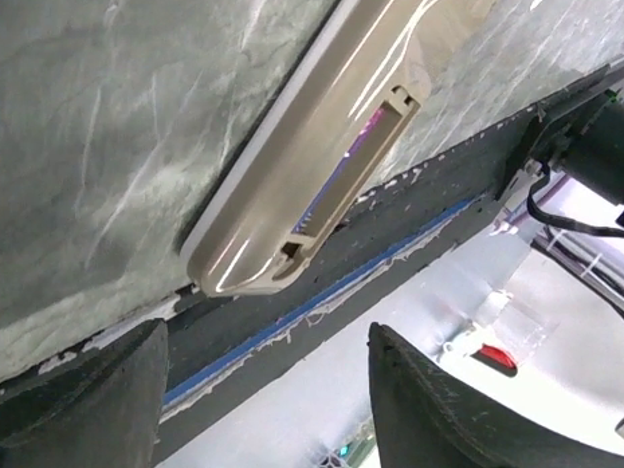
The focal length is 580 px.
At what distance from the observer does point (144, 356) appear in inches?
4.81

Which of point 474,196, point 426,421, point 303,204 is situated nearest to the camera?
point 426,421

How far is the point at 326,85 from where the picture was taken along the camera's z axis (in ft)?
0.46

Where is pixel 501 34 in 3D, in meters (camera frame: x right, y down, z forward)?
(0.078, -0.083, 0.247)

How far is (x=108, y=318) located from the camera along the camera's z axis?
16.4 centimetres

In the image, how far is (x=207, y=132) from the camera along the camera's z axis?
0.14 m

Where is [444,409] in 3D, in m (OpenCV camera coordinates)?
(0.020, 0.027, 0.088)

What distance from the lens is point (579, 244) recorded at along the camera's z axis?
30.38 inches

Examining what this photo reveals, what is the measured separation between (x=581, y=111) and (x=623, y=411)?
2.601 feet

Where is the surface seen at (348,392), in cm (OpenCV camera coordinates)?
(3.2, 14.1, 50.9)

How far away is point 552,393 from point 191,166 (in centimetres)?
107.0

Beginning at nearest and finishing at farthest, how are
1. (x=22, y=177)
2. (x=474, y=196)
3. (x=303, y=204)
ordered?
(x=22, y=177) → (x=303, y=204) → (x=474, y=196)

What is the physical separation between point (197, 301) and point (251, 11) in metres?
0.10

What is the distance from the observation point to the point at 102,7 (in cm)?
10.2

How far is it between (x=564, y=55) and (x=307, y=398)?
268mm

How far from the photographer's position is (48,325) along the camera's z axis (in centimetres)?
14.6

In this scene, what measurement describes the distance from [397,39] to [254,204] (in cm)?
5.4

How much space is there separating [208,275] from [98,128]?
0.06 metres

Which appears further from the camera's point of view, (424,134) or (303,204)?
(424,134)

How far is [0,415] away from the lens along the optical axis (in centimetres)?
8.2

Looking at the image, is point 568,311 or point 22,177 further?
point 568,311

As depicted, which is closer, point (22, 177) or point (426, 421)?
point (426, 421)

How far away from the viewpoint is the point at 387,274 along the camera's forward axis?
13.18 inches
